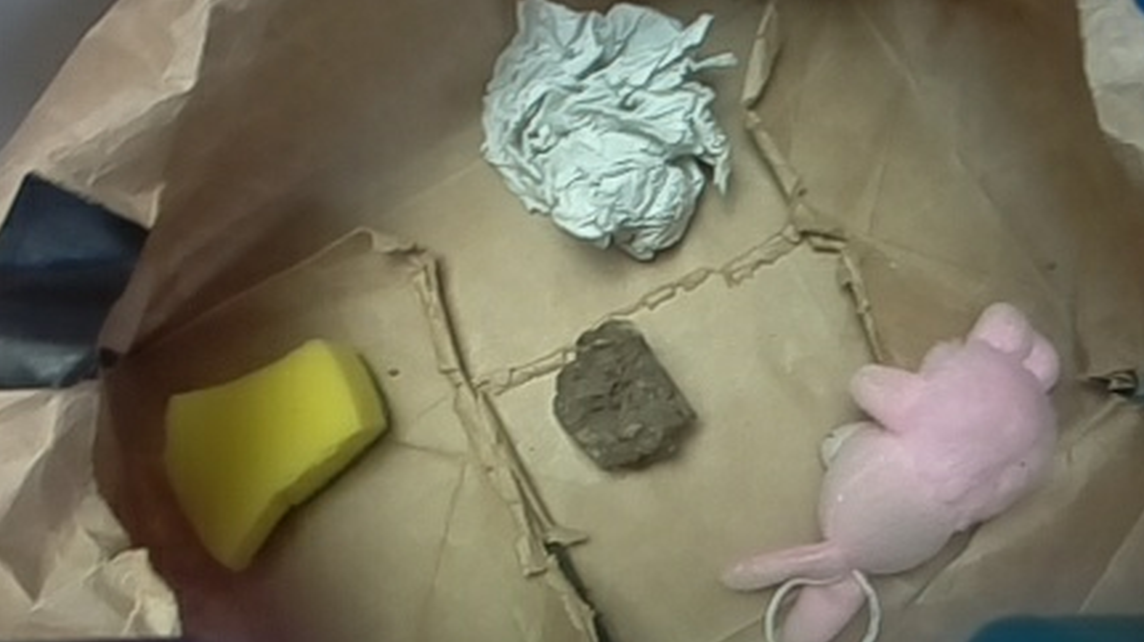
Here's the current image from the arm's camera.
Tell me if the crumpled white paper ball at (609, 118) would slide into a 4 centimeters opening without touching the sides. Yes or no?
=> no
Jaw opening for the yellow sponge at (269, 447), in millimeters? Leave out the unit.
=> 37
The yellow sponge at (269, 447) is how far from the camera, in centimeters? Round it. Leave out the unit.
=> 22
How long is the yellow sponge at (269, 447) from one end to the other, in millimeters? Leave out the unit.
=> 60
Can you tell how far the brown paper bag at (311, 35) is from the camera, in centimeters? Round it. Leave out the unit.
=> 21
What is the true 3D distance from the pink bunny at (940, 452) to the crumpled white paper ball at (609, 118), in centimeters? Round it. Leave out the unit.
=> 11
